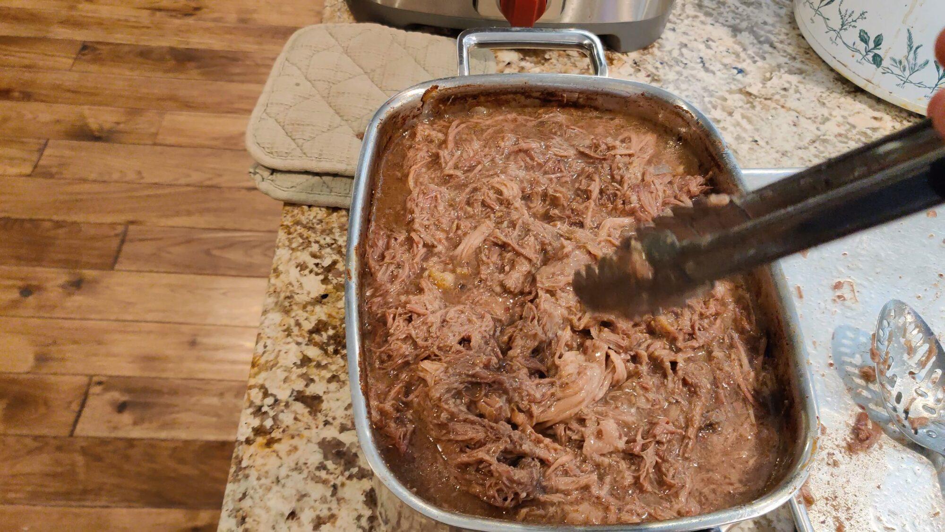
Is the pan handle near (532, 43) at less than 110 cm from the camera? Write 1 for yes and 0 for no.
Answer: 1
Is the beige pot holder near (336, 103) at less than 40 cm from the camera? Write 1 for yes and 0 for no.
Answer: 0
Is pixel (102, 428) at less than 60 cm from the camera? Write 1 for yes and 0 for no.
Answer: 0
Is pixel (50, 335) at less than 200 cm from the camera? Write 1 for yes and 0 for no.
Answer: 1
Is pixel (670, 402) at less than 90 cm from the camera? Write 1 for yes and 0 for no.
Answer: 1
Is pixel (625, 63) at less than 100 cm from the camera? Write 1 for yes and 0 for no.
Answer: 1
